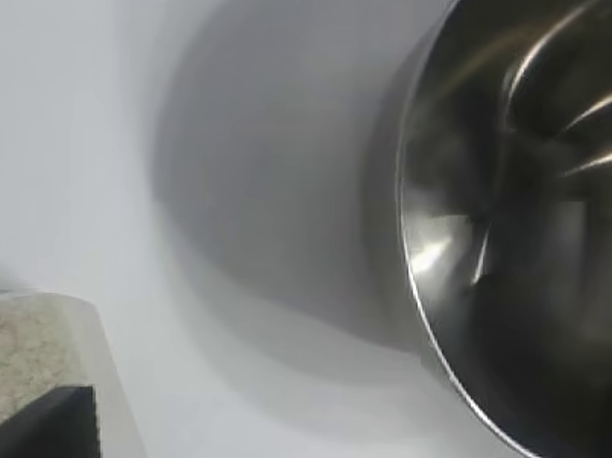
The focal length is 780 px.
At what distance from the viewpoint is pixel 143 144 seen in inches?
12.60

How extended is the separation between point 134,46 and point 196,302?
10.6cm

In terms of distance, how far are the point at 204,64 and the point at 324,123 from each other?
2.26 inches

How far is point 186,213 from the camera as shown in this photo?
1.066 ft

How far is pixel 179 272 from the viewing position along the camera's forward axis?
0.322 m

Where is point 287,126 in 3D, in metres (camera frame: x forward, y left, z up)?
(0.344, 0.008, 0.045)

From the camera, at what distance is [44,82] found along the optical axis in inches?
12.09

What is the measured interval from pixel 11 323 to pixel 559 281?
22.3 centimetres

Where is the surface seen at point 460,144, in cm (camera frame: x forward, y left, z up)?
(33.9, -6.7, 3.7)

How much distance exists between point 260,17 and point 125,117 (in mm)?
75

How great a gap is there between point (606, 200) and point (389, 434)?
142 mm

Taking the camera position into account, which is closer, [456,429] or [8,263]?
[8,263]

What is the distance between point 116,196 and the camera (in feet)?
1.031

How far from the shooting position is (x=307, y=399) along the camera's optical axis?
0.338 m

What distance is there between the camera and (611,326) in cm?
32.7

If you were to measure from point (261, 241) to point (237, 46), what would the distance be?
0.275 feet

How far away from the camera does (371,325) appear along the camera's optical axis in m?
0.350

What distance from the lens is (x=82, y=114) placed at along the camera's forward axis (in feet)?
1.022

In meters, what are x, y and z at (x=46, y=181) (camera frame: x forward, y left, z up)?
(0.305, 0.097, 0.018)
